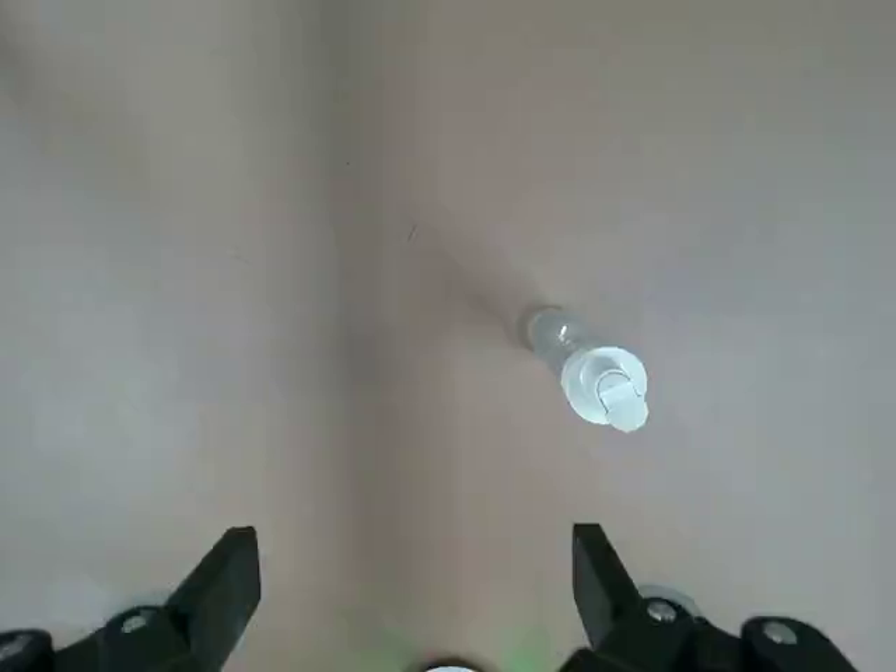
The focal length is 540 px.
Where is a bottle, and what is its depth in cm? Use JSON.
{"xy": [602, 377], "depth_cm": 37.6}
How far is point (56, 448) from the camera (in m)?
0.654
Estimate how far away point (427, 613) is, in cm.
69.2
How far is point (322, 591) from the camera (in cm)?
68.7
